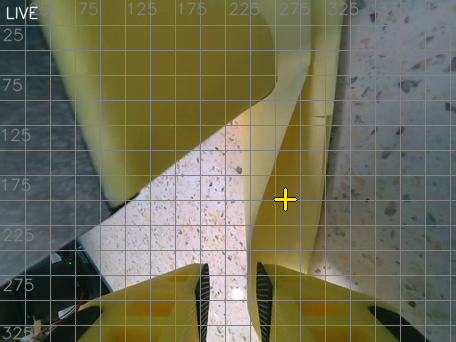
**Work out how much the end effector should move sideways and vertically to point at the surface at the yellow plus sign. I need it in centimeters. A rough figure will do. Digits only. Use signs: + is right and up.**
2, 2

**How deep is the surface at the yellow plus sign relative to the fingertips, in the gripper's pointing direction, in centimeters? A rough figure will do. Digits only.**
2

